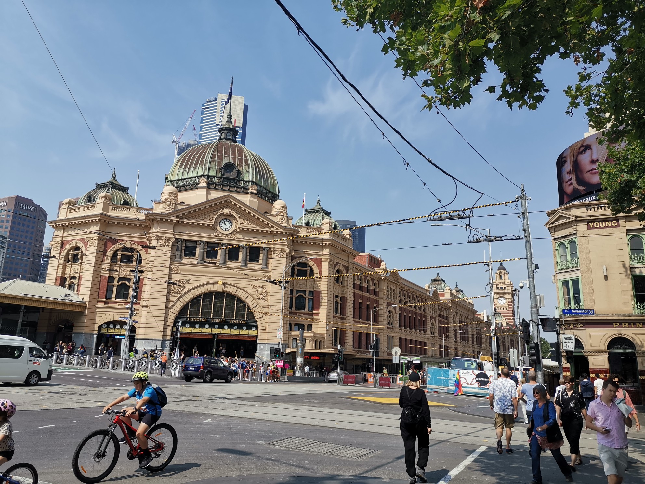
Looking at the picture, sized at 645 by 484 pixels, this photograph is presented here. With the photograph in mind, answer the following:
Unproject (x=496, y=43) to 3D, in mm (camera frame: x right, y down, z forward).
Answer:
(2396, -2727, 6504)

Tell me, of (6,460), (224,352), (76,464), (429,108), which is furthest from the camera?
(224,352)

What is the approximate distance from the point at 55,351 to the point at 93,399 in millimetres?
28358

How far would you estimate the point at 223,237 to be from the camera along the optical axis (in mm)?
48531

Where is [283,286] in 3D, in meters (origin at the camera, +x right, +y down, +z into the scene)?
(-3.47, 3.99, 42.59)

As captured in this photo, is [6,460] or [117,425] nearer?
[6,460]

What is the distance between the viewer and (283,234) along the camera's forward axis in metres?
50.1

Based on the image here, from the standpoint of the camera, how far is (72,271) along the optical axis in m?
48.4

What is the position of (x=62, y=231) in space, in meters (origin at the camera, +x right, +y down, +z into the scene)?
(-27.28, -1.14, 49.69)

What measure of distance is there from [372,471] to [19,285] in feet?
144

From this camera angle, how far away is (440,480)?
7680 millimetres

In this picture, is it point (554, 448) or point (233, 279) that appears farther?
point (233, 279)

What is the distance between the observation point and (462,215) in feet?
57.5

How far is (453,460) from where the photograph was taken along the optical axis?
9.30 meters

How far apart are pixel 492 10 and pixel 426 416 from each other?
20.1 ft

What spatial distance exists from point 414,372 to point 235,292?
4116 cm

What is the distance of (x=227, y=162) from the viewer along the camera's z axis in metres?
55.1

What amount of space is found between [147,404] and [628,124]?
10607 mm

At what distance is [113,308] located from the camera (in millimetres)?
46719

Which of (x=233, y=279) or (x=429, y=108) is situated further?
(x=233, y=279)

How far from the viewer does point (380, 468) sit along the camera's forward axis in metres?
8.40

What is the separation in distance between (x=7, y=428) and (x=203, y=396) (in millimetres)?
15041

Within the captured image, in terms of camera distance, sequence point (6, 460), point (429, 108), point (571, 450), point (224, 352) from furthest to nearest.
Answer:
point (224, 352)
point (571, 450)
point (429, 108)
point (6, 460)
